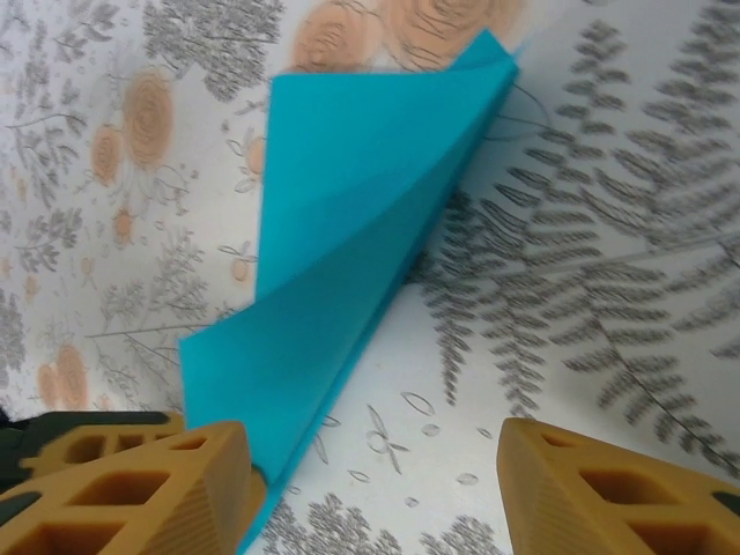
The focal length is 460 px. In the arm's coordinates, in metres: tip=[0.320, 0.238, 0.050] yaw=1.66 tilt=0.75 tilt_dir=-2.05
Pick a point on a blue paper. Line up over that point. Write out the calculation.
Blue paper: pixel (368, 150)
Where the gripper would land: (455, 395)
Offset right in the image ~ -0.025 m
Offset up in the image ~ 0.067 m
Image right, in the arm's axes = (cos(yaw), sin(yaw)) = (cos(1.66), sin(1.66)) = (-0.089, 0.996)
Image up, in the arm's axes = (-sin(yaw), cos(yaw)) = (-0.996, -0.089)
Move = offset right * image right + offset up * image up = -0.025 * (-0.089, 0.996) + 0.067 * (-0.996, -0.089) = (-0.065, -0.031) m
Target = tip + move = (0.320, 0.238) + (-0.065, -0.031) = (0.255, 0.207) m
Length of the move = sqrt((-0.065)**2 + (-0.031)**2) = 0.072 m
Lined up before the move (within 0.02 m)? 0.072 >= 0.02, so no
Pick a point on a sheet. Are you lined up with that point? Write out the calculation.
Sheet: pixel (569, 300)
Where the gripper would land: (455, 395)
Offset right in the image ~ 0.029 m
Offset up in the image ~ 0.028 m
Image right, in the arm's axes = (cos(yaw), sin(yaw)) = (cos(1.66), sin(1.66)) = (-0.089, 0.996)
Image up, in the arm's axes = (-sin(yaw), cos(yaw)) = (-0.996, -0.089)
Move = offset right * image right + offset up * image up = 0.029 * (-0.089, 0.996) + 0.028 * (-0.996, -0.089) = (-0.030, 0.026) m
Target = tip + move = (0.320, 0.238) + (-0.030, 0.026) = (0.290, 0.264) m
Length of the move = sqrt((-0.030)**2 + 0.026**2) = 0.040 m
Lined up (within 0.02 m)? 0.040 >= 0.02, so no
